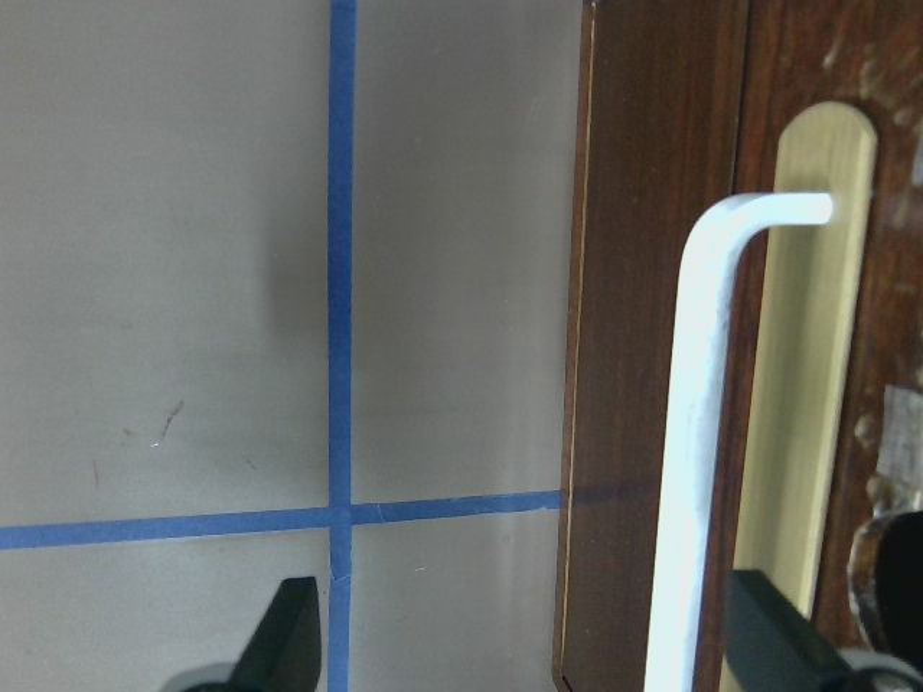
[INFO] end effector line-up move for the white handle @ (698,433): right: 44 mm / up: 36 mm
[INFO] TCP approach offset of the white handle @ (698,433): 7 mm
